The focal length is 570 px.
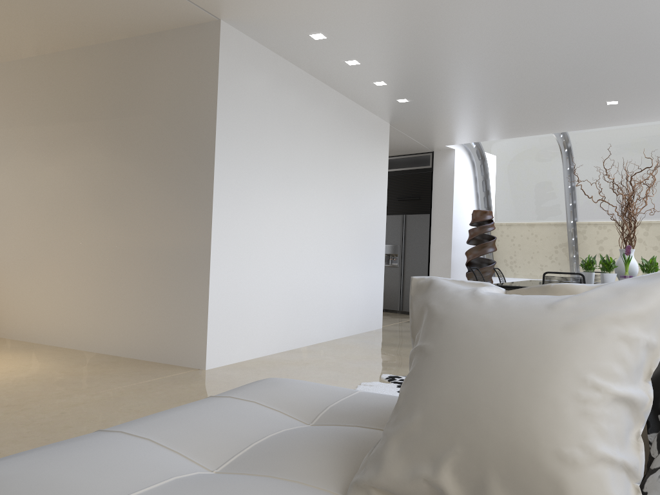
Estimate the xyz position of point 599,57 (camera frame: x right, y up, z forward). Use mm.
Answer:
(2472, 1750, 5251)

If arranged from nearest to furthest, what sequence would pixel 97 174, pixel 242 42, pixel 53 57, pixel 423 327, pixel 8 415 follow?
pixel 423 327 → pixel 8 415 → pixel 242 42 → pixel 97 174 → pixel 53 57

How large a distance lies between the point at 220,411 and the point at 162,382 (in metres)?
2.70

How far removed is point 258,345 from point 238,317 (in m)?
0.44

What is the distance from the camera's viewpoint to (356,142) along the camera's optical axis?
715 cm

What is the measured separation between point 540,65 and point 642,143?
4.10m

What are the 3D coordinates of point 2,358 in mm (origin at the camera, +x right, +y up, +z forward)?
(-2782, -940, 4862)

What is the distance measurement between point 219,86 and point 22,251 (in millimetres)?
2811

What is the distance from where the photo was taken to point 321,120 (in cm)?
633

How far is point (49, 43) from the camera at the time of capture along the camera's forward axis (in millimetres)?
5458

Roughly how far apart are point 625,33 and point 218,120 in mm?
3433

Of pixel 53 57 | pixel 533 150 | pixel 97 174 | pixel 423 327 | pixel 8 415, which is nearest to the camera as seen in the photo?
pixel 423 327

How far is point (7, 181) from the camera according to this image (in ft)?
19.6

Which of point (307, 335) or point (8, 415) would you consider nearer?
point (8, 415)

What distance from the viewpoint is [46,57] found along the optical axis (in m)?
5.75

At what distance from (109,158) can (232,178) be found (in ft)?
4.17

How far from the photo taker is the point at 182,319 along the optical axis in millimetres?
4820

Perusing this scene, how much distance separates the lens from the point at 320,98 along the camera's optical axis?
6.30 meters

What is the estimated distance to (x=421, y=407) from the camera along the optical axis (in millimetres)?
1072

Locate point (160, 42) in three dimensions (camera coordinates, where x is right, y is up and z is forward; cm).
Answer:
(-150, 181, 505)

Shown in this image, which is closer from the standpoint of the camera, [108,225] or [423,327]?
[423,327]

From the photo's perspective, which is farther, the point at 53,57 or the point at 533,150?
the point at 533,150

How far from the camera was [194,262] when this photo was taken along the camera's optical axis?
4.78m
